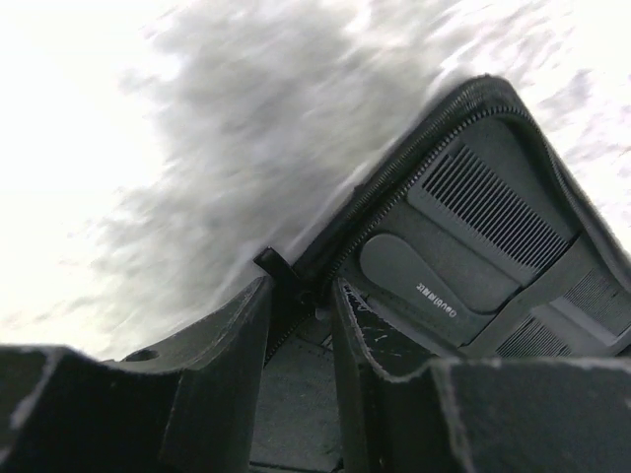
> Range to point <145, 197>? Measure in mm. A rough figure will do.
Around 124 millimetres
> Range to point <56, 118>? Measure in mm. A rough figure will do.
Around 108 millimetres
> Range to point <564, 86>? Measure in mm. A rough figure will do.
Around 150 millimetres
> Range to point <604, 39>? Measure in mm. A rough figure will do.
Around 146 millimetres
